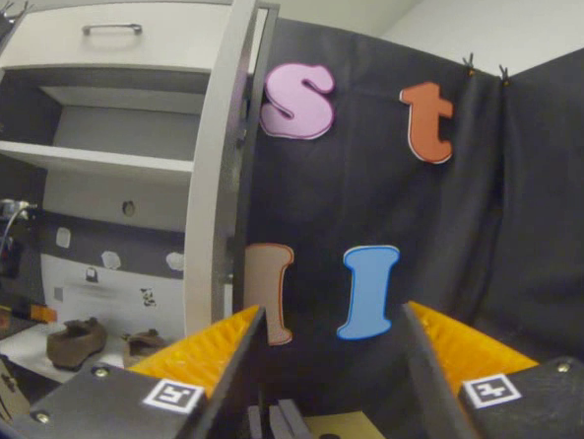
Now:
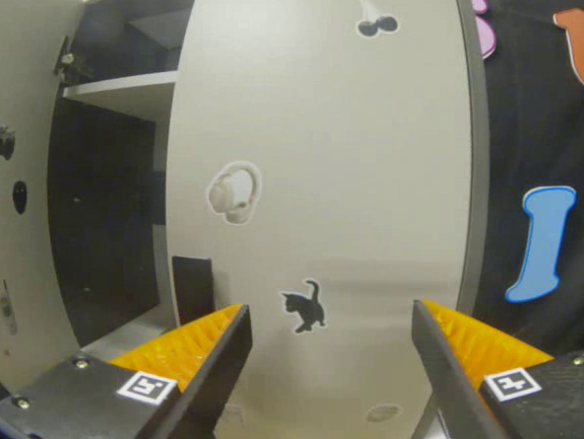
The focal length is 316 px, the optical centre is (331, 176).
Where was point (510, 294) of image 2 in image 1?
[341, 332]
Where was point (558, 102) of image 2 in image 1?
[386, 172]
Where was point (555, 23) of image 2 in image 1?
[400, 98]
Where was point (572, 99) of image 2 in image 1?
[403, 169]
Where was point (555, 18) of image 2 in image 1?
[402, 94]
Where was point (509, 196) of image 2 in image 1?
[330, 254]
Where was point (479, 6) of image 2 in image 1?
[326, 86]
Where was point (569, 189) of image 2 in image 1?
[392, 248]
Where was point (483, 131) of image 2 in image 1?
[240, 215]
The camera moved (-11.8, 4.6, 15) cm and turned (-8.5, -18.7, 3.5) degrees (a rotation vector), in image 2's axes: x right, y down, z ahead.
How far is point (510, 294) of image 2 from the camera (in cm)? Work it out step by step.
Same point in image 1: (341, 332)
Lens distortion: too large to triangulate
Depth by eye ≈ 60.4 cm
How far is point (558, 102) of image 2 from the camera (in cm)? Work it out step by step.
Same point in image 1: (386, 172)
Lens distortion: too large to triangulate
Depth by eye ≈ 55.3 cm
